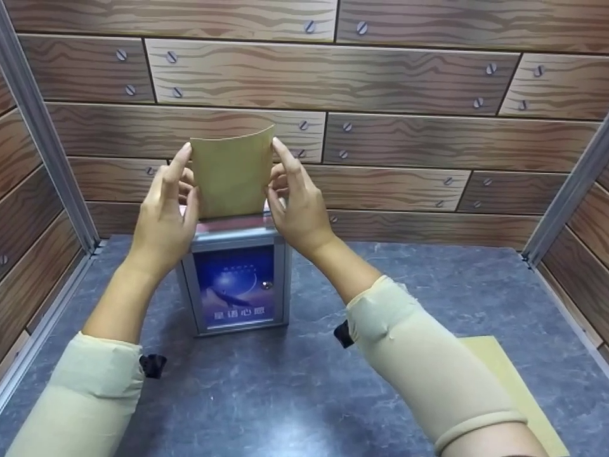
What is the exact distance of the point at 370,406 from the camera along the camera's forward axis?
617 millimetres

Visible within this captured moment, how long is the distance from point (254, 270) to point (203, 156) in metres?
0.249

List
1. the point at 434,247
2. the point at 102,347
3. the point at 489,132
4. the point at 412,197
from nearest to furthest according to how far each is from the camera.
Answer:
the point at 102,347, the point at 489,132, the point at 412,197, the point at 434,247

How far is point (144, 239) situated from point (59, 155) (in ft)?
1.653

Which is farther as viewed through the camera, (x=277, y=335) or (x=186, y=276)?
(x=277, y=335)

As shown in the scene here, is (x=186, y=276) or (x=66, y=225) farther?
(x=66, y=225)

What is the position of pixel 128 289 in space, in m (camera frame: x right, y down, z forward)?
(-0.212, 0.073, 0.407)

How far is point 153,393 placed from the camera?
0.604m

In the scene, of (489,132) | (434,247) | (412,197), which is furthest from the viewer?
(434,247)

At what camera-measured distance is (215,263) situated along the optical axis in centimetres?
57.3

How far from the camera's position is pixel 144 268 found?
0.416 meters

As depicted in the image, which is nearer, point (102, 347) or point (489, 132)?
point (102, 347)

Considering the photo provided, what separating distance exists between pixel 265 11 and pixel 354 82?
210 millimetres

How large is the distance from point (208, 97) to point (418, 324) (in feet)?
1.862

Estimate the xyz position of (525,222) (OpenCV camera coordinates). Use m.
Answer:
(0.576, -0.015, 0.928)

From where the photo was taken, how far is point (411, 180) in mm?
832

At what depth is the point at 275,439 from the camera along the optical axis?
0.567m

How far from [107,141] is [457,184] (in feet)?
2.689

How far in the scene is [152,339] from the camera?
0.681 meters

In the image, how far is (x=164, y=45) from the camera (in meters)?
0.622

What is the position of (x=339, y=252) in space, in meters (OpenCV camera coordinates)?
(0.048, 0.033, 0.477)

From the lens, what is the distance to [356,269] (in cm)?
46.7

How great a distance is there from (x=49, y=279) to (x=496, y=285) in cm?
105.6
